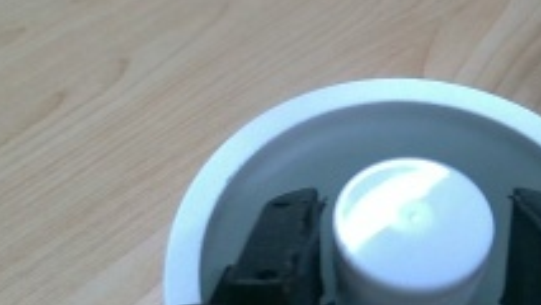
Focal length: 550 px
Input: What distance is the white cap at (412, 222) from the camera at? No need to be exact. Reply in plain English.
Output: Judging by eye, the white cap at (412, 222) is 8 cm from the camera.
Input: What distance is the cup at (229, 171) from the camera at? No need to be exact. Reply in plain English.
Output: Judging by eye, the cup at (229, 171) is 11 cm from the camera.
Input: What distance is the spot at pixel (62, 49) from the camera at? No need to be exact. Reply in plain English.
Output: Judging by eye, the spot at pixel (62, 49) is 29 cm from the camera.
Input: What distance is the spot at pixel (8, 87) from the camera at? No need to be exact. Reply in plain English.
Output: Judging by eye, the spot at pixel (8, 87) is 28 cm from the camera.
